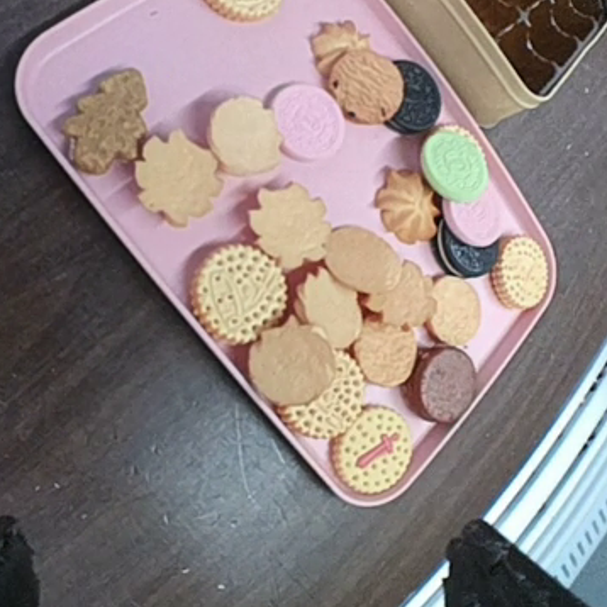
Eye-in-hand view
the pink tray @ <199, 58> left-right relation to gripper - left
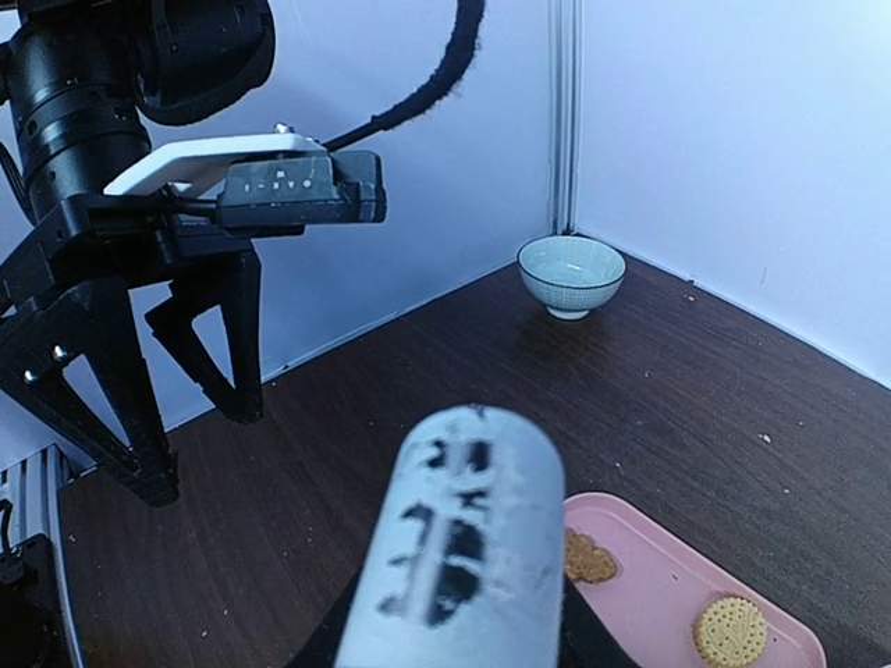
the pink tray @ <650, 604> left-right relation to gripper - right
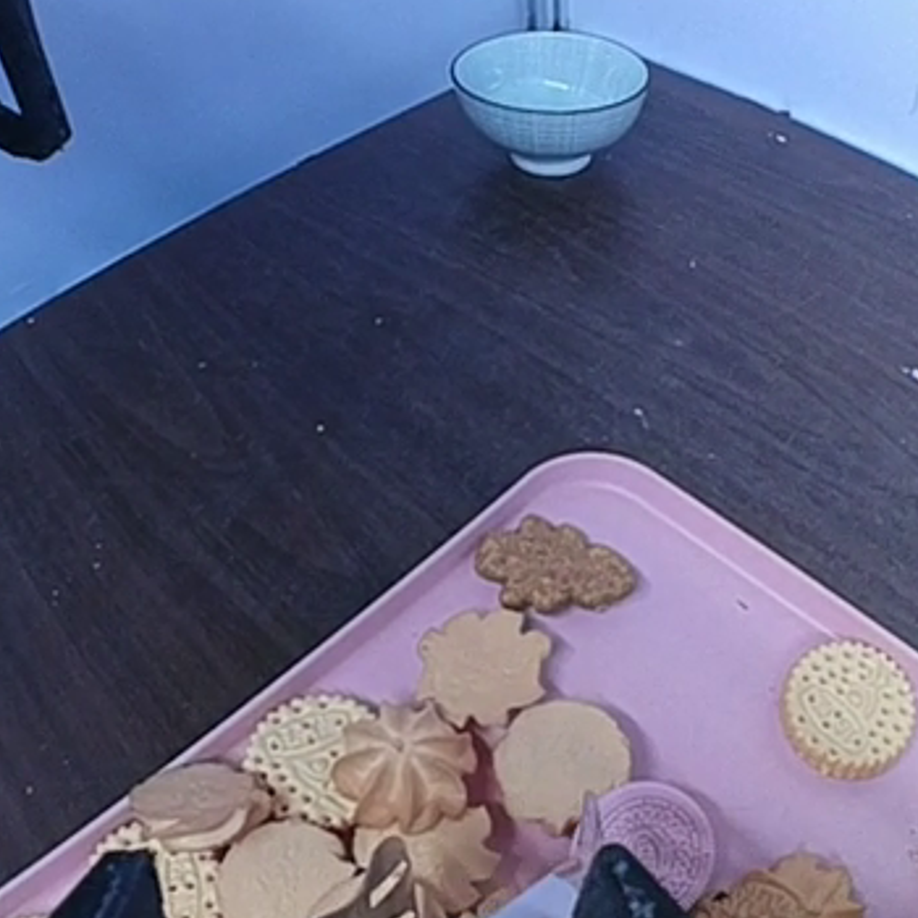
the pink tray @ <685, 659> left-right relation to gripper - right
